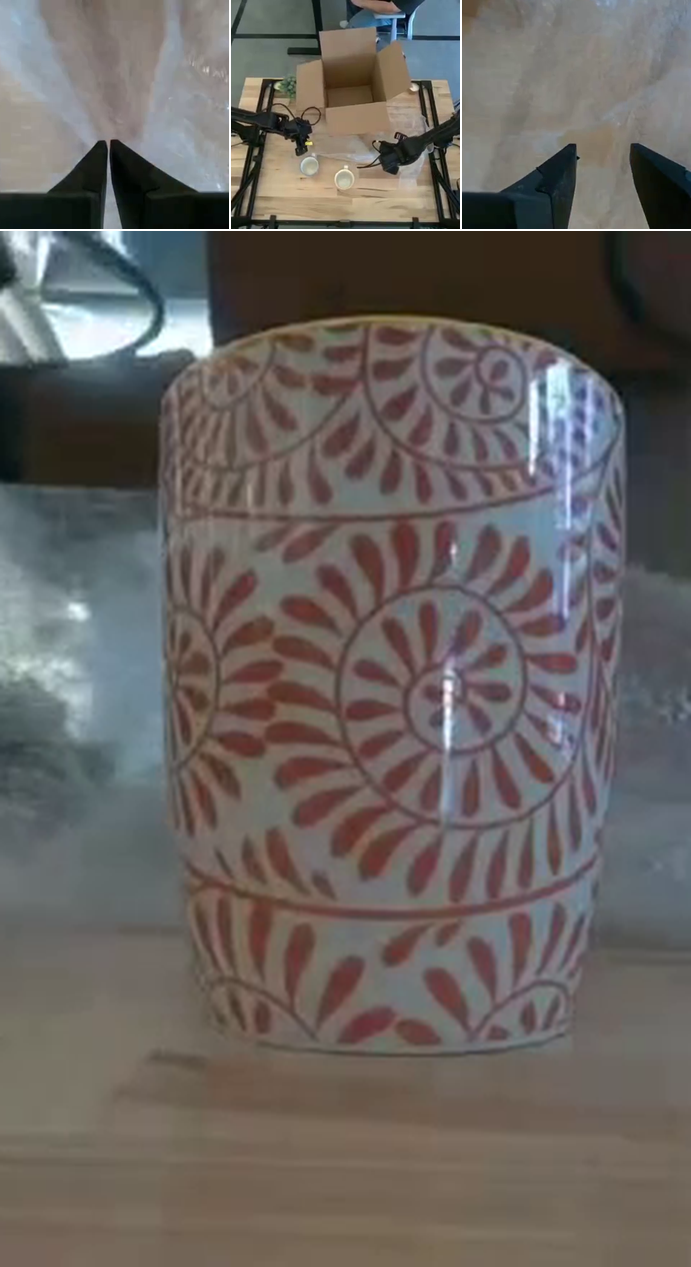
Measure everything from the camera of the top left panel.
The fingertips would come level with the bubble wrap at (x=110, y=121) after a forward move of 5.7 centimeters.
